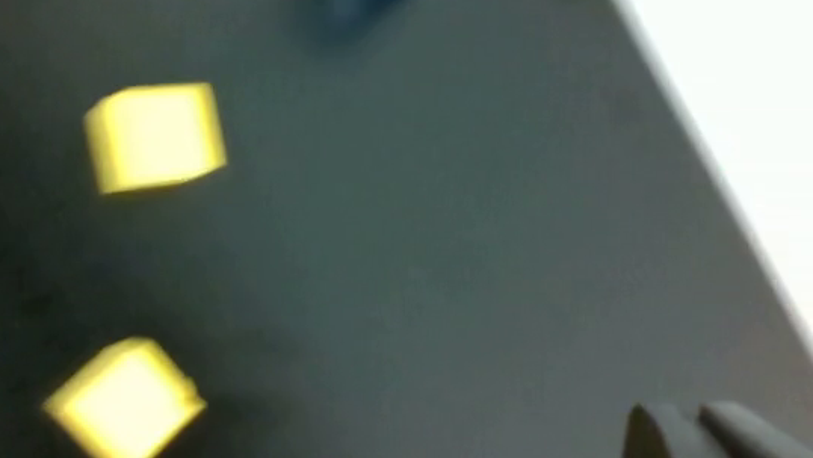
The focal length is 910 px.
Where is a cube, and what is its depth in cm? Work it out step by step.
Location: (126, 404)
Edges: (82, 446), (171, 360)
Apparent size = √((171 − 82)² + (446 − 360)²) = 124 px
Physical size ≈ 5.0 cm
Distance = focal length × physical size / apparent size = 910 × 5.0 / 124 = 36.7 cm
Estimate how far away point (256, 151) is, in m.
0.431
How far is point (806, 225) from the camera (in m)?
0.594
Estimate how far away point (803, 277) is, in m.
0.588
